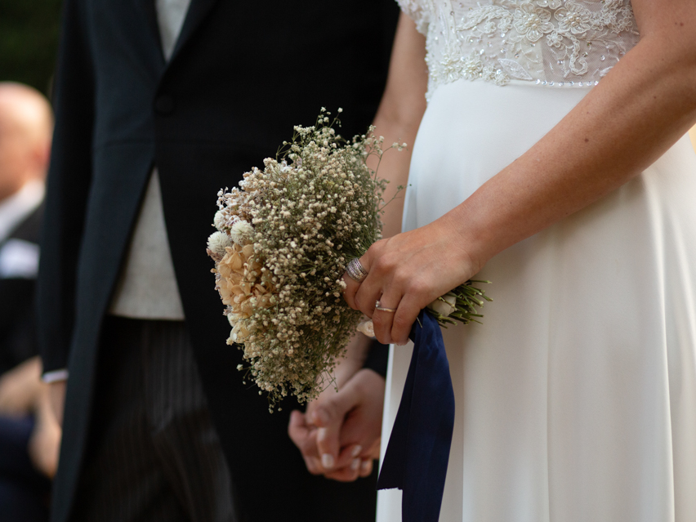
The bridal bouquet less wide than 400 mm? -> Yes.
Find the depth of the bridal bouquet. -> About 930 mm.
